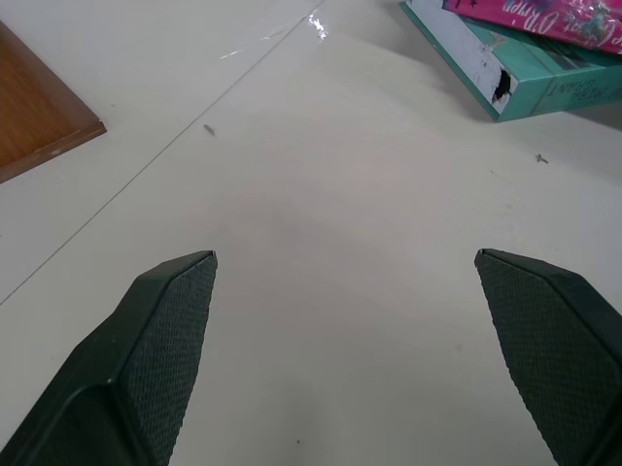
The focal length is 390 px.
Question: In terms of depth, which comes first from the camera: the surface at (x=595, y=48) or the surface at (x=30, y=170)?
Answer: The surface at (x=30, y=170).

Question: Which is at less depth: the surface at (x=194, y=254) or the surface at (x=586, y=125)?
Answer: The surface at (x=194, y=254).

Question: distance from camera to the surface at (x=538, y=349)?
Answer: 7.5 centimeters.

